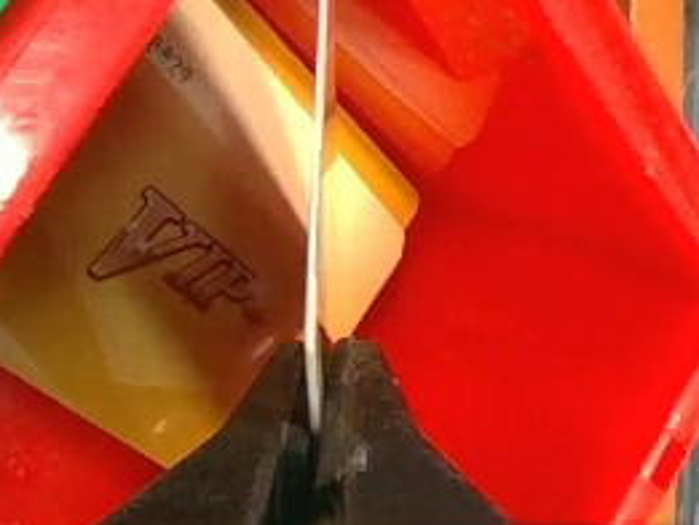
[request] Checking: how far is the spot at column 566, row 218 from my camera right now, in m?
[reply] Around 0.174 m.
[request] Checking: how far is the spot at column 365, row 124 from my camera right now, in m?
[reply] Around 0.191 m.
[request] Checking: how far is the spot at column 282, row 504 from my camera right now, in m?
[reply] Around 0.094 m.
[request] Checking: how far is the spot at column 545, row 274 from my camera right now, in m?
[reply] Around 0.187 m.
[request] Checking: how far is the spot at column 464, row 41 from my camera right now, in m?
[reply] Around 0.141 m.
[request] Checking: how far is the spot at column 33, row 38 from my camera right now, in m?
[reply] Around 0.086 m.
